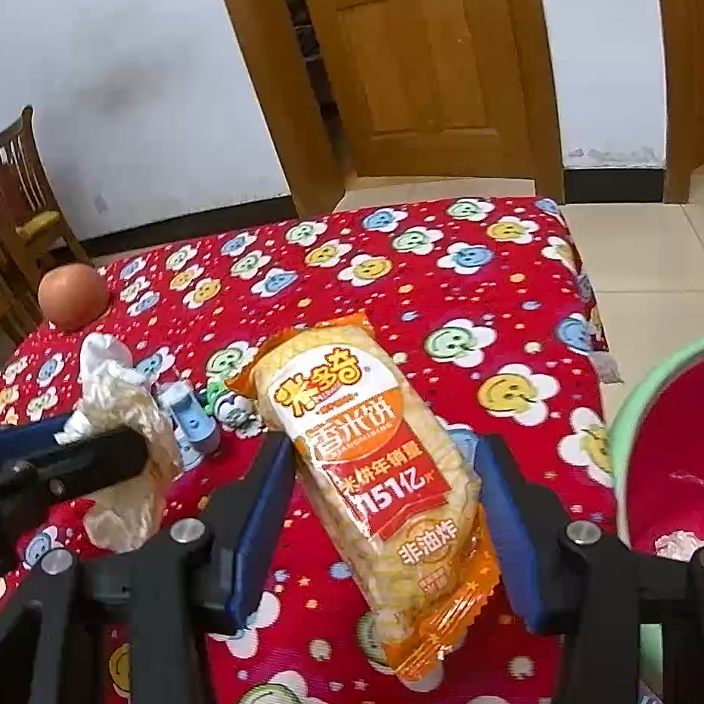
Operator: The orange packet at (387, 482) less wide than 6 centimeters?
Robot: Yep.
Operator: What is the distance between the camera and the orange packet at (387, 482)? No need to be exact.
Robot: Approx. 11 centimeters.
